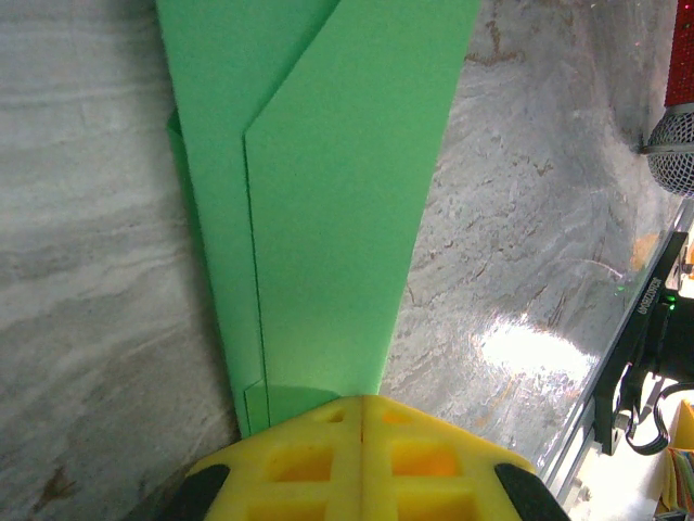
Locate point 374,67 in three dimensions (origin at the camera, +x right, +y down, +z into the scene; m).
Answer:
(0.004, -0.033, 0.071)

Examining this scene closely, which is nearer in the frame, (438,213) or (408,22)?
(408,22)

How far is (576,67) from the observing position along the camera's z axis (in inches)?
5.96

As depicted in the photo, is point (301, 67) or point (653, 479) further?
point (653, 479)

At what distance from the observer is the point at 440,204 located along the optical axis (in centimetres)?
10.6

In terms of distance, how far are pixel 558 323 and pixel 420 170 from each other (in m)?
0.135

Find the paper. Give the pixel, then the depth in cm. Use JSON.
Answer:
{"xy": [326, 217], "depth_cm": 7.3}

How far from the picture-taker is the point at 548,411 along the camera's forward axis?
19.9cm

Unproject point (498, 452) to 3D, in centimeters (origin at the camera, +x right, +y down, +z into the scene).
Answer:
(2.3, 3.0, 6.6)

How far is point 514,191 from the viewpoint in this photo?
133 millimetres

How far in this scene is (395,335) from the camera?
0.102 metres

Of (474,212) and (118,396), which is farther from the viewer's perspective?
(474,212)

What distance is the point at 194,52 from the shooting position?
0.176 feet

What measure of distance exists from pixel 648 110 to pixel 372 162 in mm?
231

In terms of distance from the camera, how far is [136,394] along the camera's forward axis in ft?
0.199

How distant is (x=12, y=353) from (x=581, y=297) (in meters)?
0.216

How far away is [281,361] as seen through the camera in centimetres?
7.4

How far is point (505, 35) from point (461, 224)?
5.2 centimetres
